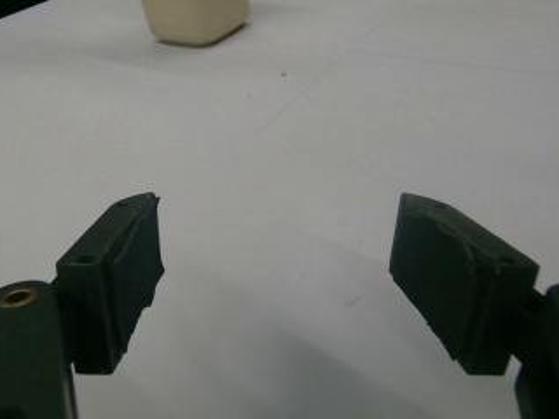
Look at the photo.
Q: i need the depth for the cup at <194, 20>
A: 31.6 centimeters.
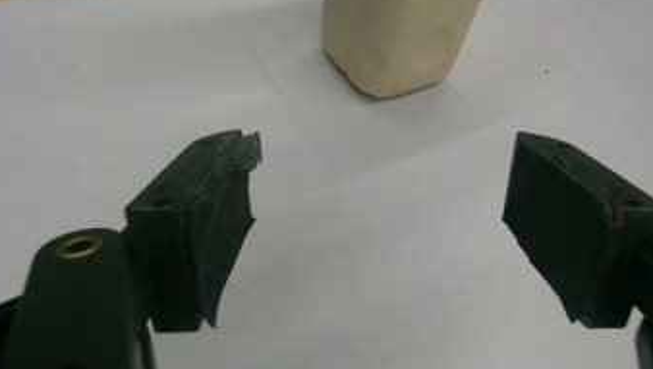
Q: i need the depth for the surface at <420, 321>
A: 20.1 centimeters.
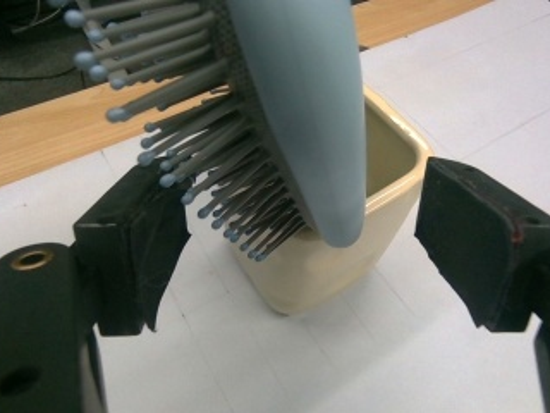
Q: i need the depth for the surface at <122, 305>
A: 8.1 centimeters.
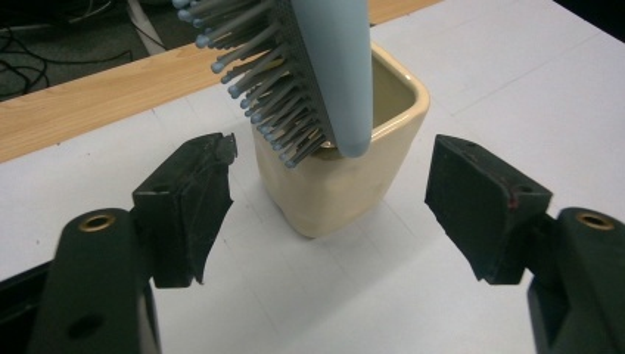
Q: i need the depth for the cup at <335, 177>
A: 16.0 centimeters.
